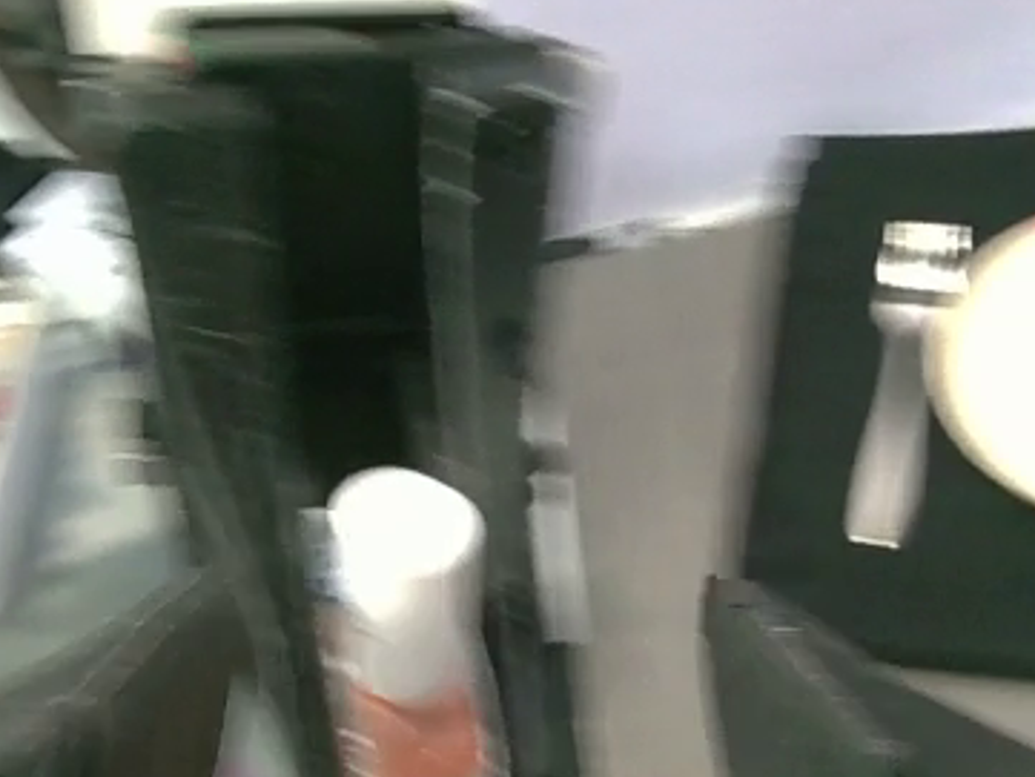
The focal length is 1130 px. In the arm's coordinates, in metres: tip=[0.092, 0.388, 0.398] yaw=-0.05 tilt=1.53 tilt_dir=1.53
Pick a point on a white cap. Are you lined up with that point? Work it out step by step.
White cap: at (408, 534)
Going straight down, the gripper lands at: (470, 598)
Gap right in the picture ≈ -0.003 m
Gap up in the picture ≈ 0.000 m
Picture right, in the arm's axes = (cos(yaw), sin(yaw)) = (cos(-0.05), sin(-0.05)) = (0.999, -0.050)
Picture up, in the arm's axes = (-sin(yaw), cos(yaw)) = (0.050, 0.999)
Move = gap right × picture right + gap up × picture up = -0.003 × (0.999, -0.050) + 0.000 × (0.050, 0.999) = (-0.003, 0.000) m
Goal = tip + move = (0.092, 0.388) + (-0.003, 0.000) = (0.089, 0.388) m
Distance to move = √((-0.003)² + 0.000²) = 0.003 m
Lined up (within 0.02 m)? 0.003 < 0.02, so yes
